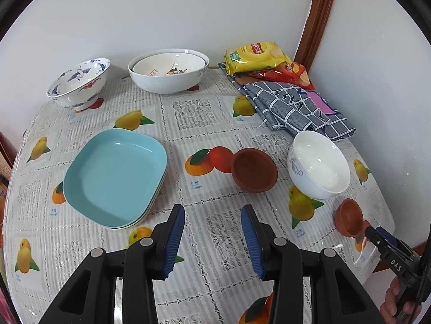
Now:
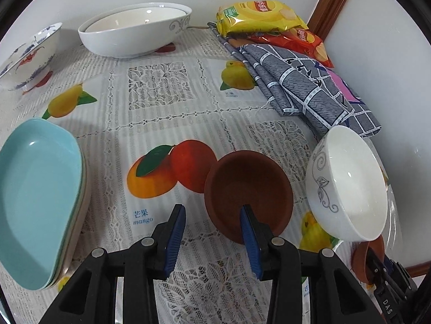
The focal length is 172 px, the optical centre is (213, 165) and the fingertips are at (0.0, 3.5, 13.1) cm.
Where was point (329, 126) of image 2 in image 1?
[299, 132]
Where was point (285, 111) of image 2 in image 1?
[274, 127]
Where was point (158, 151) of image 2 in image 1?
[201, 152]
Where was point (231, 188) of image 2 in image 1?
[244, 169]
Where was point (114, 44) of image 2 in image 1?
[157, 83]
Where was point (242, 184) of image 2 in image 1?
[249, 167]
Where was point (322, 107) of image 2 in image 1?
[295, 121]
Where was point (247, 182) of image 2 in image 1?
[252, 165]
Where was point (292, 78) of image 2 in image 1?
[276, 105]
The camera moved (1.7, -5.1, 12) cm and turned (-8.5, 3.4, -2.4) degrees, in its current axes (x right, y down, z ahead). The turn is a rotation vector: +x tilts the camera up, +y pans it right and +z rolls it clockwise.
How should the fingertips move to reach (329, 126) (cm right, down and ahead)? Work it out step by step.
Match in image 1: (299, 132)
Lens distortion: too large to triangulate
Depth by eye ≈ 15.2 cm
Right of the camera ≈ 12.6 cm
Down from the camera ≈ -4.3 cm
Offset = (right, down, depth) - fingertips = (12.6, -4.3, 15.2) - (0.0, 3.5, 13.1) = (12.6, -7.8, 2.1) cm
Would the fingertips close on that exact spot? no
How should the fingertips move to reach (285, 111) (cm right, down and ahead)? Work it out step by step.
Match in image 1: (274, 127)
Lens distortion: noticeable, but triangulation still works here
With the camera's turn undone = (274, 127) rotated by (8.5, -3.4, 2.4) degrees = (267, 103)
Disparity in x = 267 - 285 = -18 px
Pixels from centre = 267 - 213 = 54 px
Depth = (focal length × move right - pixels from centre × move ahead) / disparity = (172 × 1.7 - 54 × 12) / (-18) = (292.4 - 648) / (-18) = -355.6 / (-18) = 19.8 cm
Right of the camera ≈ 9.3 cm
Down from the camera ≈ -6.8 cm
Offset = (right, down, depth) - fingertips = (9.3, -6.8, 19.8) - (0.0, 3.5, 13.1) = (9.3, -10.3, 6.7) cm
Would the fingertips close on that exact spot? no
